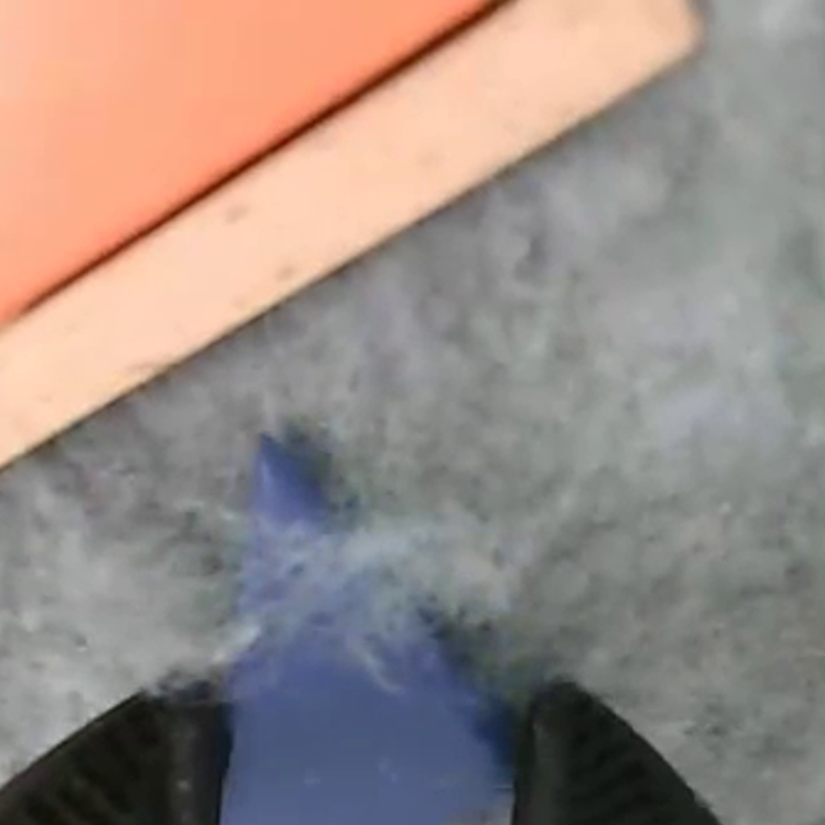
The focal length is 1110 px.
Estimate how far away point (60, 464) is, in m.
0.110
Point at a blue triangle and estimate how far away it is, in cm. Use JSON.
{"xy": [338, 801], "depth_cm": 12.6}
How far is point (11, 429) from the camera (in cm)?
9.9
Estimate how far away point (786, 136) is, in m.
0.092
